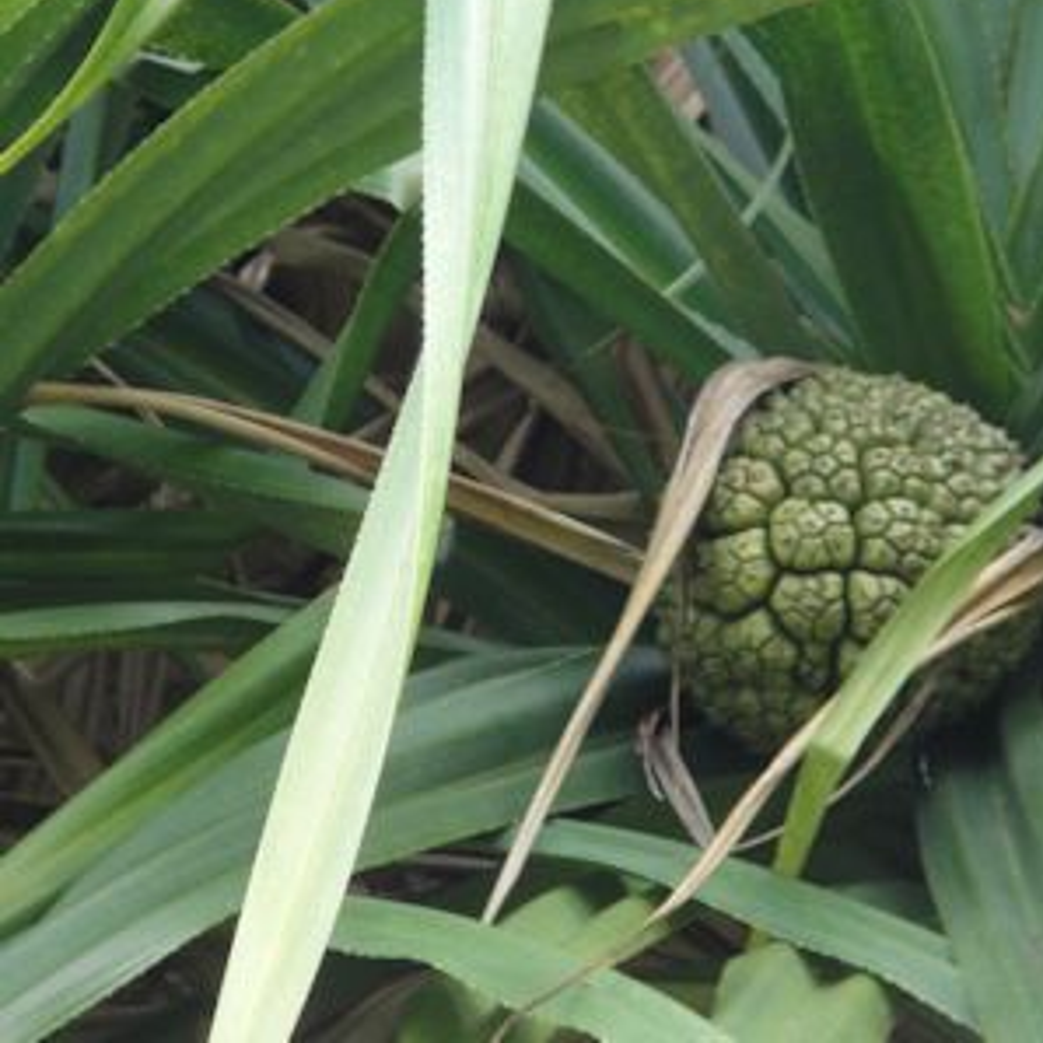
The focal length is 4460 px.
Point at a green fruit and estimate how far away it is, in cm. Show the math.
Location: (831, 547)
Opposite edges: (708, 715), (946, 397)
Size in the image = √((946 - 708)² + (715 - 397)²) = 397 px
True size ≈ 18.1 cm
Depth = focal length · true size / size in the image = 4460 · 18.1 / 397 = 203.3 cm
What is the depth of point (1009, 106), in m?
2.387
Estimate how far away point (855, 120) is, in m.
2.062
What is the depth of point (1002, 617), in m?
2.007
